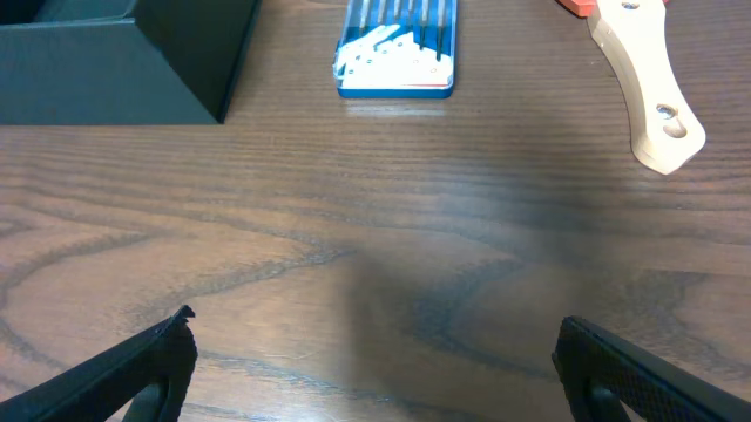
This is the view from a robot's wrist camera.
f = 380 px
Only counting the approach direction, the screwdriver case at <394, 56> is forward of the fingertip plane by 0.181 m.
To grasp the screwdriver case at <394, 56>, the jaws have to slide right.
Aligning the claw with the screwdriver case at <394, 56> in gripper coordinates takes 0.013 m to the right and 0.060 m up.
